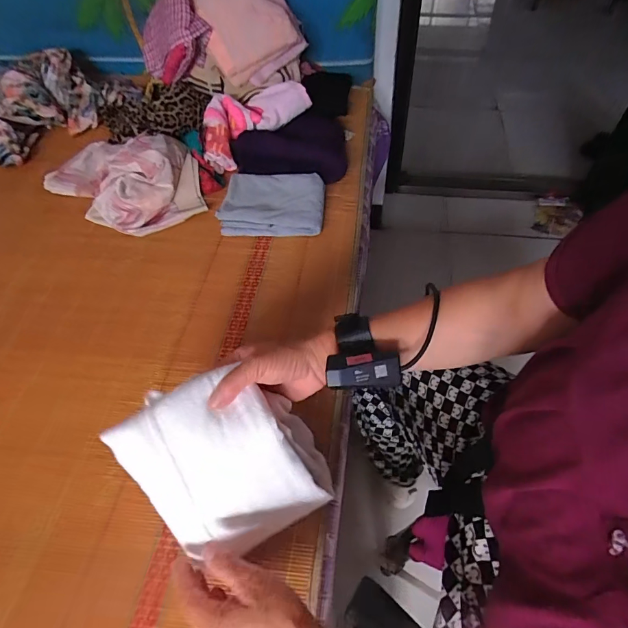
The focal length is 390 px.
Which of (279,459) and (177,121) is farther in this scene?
(177,121)

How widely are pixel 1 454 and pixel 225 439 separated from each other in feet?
1.13

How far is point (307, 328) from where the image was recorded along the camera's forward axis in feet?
2.07

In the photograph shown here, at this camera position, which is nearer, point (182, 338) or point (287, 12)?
point (182, 338)

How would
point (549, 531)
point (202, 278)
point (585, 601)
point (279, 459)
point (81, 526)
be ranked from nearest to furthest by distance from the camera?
point (585, 601)
point (549, 531)
point (279, 459)
point (81, 526)
point (202, 278)

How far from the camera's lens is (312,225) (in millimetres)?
677

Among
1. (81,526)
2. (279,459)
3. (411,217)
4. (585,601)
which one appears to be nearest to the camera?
(585,601)

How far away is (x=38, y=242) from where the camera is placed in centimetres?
72.6

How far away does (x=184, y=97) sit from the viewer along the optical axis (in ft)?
2.57

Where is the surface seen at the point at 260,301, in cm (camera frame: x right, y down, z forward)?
(-8.5, -2.2, 63.2)

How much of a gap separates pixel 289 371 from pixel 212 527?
0.17 meters

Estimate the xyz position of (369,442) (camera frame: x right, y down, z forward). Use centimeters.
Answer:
(12.1, 27.1, 82.8)

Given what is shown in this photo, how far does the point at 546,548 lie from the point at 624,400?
104mm

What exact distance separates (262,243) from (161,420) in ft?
1.27

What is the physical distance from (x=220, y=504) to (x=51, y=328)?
0.42 m

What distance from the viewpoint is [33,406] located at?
0.56 meters

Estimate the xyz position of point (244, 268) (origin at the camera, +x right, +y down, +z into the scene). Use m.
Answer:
(-0.116, -0.079, 0.666)

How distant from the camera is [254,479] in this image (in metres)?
0.38

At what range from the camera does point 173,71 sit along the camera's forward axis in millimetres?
797

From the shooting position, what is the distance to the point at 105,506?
1.581 feet

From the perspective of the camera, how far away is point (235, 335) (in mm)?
596

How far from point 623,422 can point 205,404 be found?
325 millimetres

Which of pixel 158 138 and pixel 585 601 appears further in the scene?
pixel 158 138
